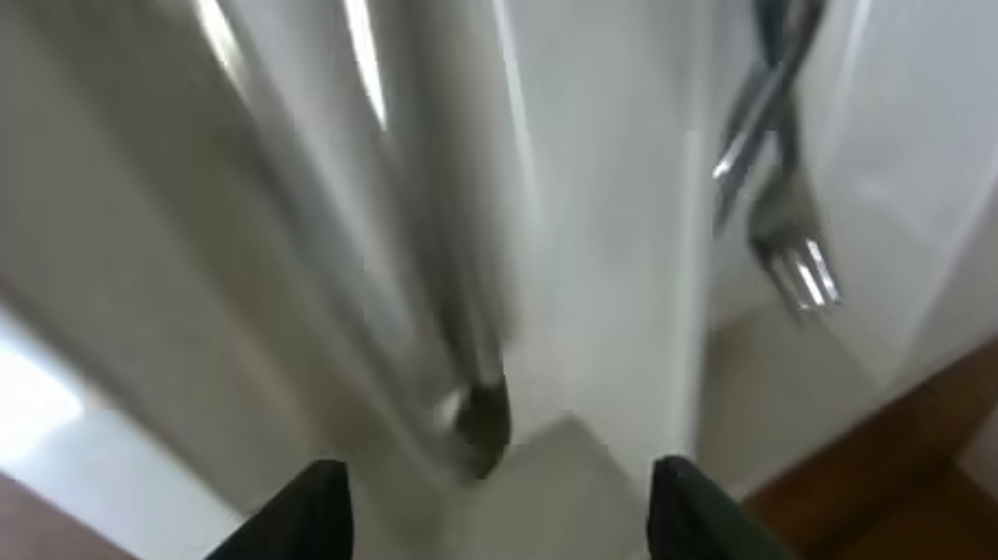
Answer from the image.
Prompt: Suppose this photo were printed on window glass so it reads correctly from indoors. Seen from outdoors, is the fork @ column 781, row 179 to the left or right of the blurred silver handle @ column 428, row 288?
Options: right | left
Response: left

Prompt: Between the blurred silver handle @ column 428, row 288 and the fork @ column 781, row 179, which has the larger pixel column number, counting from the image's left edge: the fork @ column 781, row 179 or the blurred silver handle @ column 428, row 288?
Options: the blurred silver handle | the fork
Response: the fork

